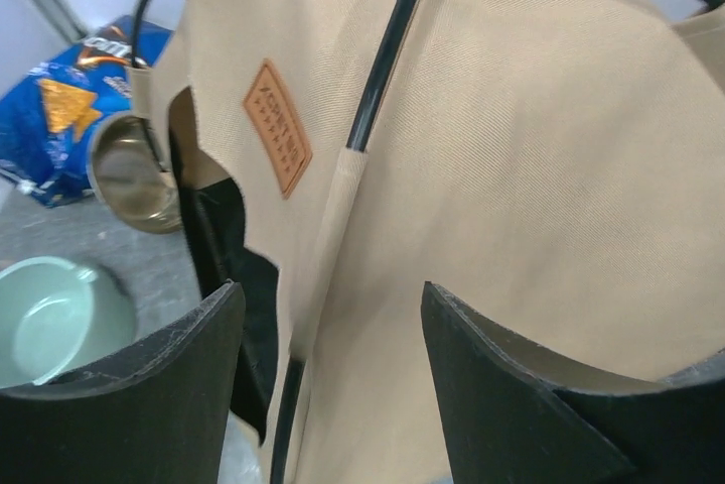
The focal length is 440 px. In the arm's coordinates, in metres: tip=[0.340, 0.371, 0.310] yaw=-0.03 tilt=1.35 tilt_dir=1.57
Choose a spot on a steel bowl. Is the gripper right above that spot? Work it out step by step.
Steel bowl: at (134, 189)
Going straight down, the gripper lands at: (370, 396)
Error right in the picture ≈ -0.240 m
Error up in the picture ≈ 0.208 m
Picture right, in the arm's axes = (cos(yaw), sin(yaw)) = (cos(-0.03), sin(-0.03)) = (1.000, -0.030)
Picture up, in the arm's axes = (-sin(yaw), cos(yaw)) = (0.030, 1.000)
Move = error right · picture right + error up · picture up = -0.240 · (1.000, -0.030) + 0.208 · (0.030, 1.000) = (-0.234, 0.215) m
New position = tip + move = (0.340, 0.371) + (-0.234, 0.215) = (0.106, 0.586) m
Length of the move = √((-0.234)² + 0.215²) = 0.318 m
Lined up (within 0.02 m)? 0.318 ≥ 0.02, so no
